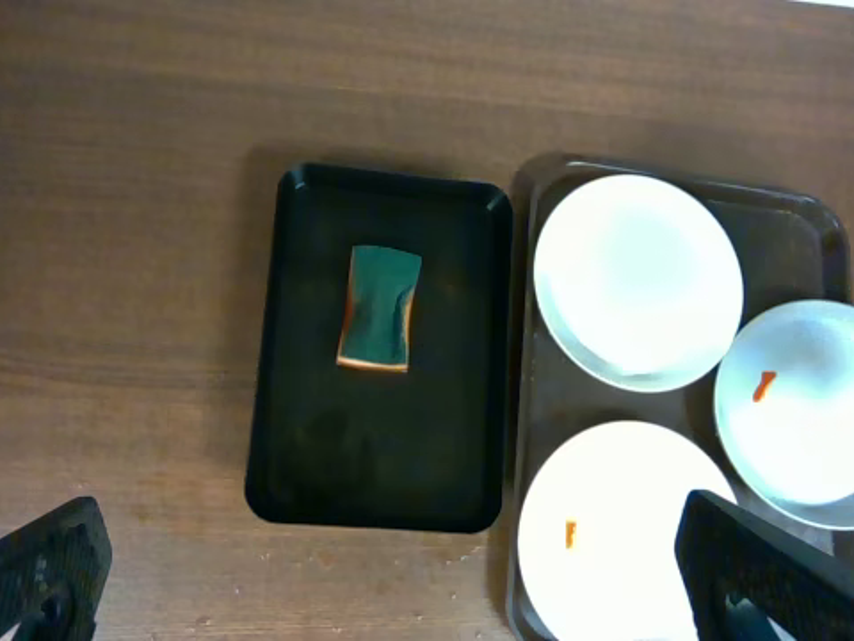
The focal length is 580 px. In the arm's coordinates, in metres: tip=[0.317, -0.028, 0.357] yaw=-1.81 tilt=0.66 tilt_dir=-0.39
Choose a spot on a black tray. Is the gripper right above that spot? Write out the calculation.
Black tray: at (378, 454)
Spot straight below the gripper: (341, 455)
Offset right in the image ≈ 0.029 m
Offset up in the image ≈ 0.000 m
Image right, in the arm's axes = (cos(yaw), sin(yaw)) = (cos(-1.81), sin(-1.81)) = (-0.237, -0.972)
Image up, in the arm's axes = (-sin(yaw), cos(yaw)) = (0.972, -0.237)
Move = offset right × image right + offset up × image up = 0.029 × (-0.237, -0.972) + 0.000 × (0.972, -0.237) = (-0.007, -0.028) m
Target = tip + move = (0.317, -0.028) + (-0.007, -0.028) = (0.310, -0.056) m
Length of the move = √((-0.007)² + (-0.028)²) = 0.029 m
Lined up (within 0.02 m)? 0.029 ≥ 0.02, so no
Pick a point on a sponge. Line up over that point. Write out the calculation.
Sponge: at (385, 267)
Spot straight below the gripper: (341, 455)
Offset right in the image ≈ 0.030 m
Offset up in the image ≈ 0.146 m
Image right, in the arm's axes = (cos(yaw), sin(yaw)) = (cos(-1.81), sin(-1.81)) = (-0.237, -0.972)
Image up, in the arm's axes = (-sin(yaw), cos(yaw)) = (0.972, -0.237)
Move = offset right × image right + offset up × image up = 0.030 × (-0.237, -0.972) + 0.146 × (0.972, -0.237) = (0.135, -0.064) m
Target = tip + move = (0.317, -0.028) + (0.135, -0.064) = (0.452, -0.092) m
Length of the move = √(0.135² + (-0.064)²) = 0.149 m
Already lined up (within 0.02 m)? 0.149 ≥ 0.02, so no
